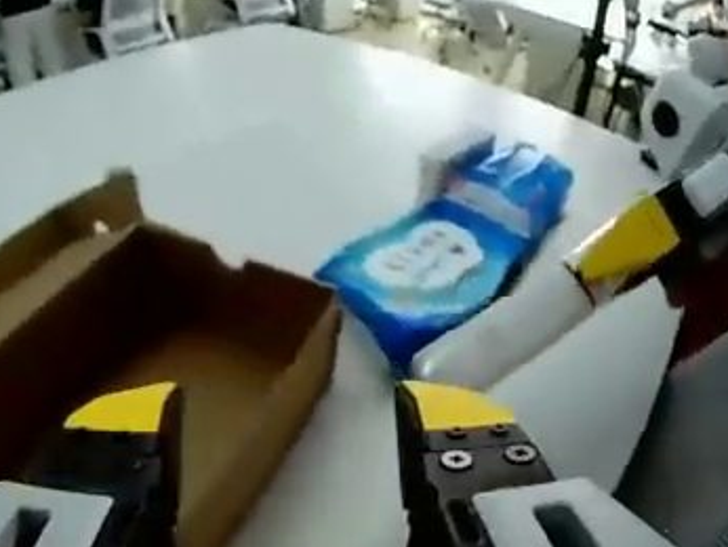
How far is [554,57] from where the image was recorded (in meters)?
1.94

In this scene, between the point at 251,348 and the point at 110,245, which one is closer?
the point at 110,245

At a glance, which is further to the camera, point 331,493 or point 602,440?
point 602,440

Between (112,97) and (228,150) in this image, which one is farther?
(112,97)

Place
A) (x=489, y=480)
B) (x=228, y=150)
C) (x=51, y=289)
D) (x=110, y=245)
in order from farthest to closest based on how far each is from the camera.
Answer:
1. (x=228, y=150)
2. (x=110, y=245)
3. (x=51, y=289)
4. (x=489, y=480)

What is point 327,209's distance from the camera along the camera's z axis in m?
0.46

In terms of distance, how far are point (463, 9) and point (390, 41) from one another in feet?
2.62

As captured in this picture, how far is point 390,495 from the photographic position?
0.25m

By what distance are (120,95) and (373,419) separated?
71.7 centimetres

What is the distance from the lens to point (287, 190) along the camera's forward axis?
1.591 ft

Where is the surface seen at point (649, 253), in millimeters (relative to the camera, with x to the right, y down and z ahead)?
(121, -2, 160)

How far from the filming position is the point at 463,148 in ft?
1.48

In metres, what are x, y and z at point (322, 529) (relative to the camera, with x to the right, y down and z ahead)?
(-0.018, 0.153, 0.234)

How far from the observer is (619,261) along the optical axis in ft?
0.54

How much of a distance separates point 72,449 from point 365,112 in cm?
65.4

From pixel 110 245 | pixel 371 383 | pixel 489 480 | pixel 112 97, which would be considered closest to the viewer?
pixel 489 480

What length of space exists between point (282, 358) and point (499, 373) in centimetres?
17.7

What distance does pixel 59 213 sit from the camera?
33.6cm

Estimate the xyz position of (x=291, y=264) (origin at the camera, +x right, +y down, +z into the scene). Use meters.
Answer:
(-0.065, -0.008, 0.400)

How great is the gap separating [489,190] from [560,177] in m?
0.10

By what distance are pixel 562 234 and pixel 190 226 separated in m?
0.40

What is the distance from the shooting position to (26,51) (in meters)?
1.83

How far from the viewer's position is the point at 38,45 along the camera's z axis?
6.132 feet
